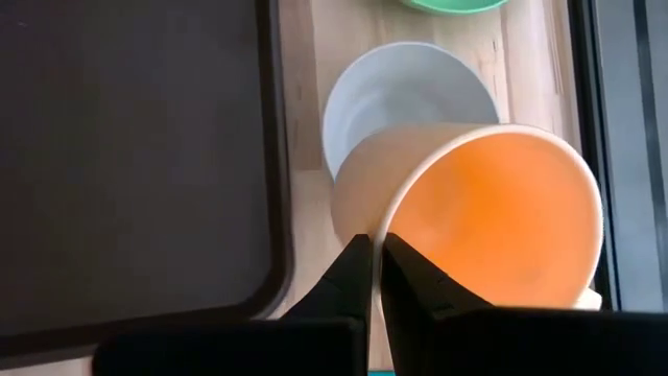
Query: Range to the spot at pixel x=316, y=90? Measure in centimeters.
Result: 34.7
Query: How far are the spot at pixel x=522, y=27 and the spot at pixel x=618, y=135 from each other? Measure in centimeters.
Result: 18.1
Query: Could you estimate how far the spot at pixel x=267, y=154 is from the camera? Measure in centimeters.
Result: 32.8
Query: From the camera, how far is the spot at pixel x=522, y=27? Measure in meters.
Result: 0.402
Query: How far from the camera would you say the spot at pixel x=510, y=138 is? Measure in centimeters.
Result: 12.5
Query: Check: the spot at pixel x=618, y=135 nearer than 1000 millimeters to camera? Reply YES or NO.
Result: YES.
